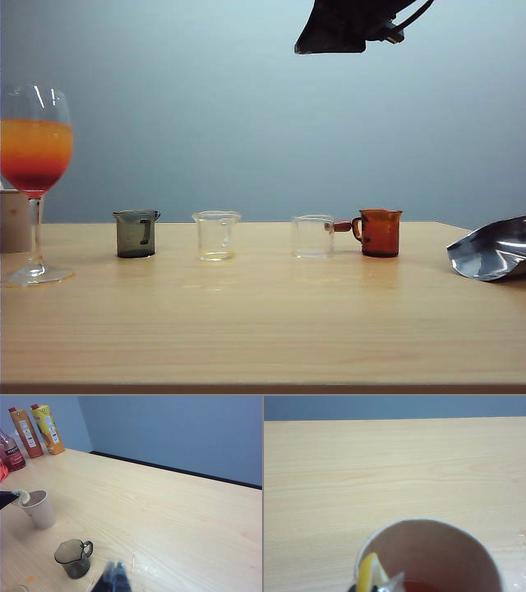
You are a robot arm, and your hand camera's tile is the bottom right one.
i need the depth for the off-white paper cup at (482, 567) 5.6 inches
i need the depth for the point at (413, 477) 14.0 inches
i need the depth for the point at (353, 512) 11.4 inches
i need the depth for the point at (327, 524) 10.6 inches
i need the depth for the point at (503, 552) 10.4 inches
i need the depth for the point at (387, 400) 28.0 inches
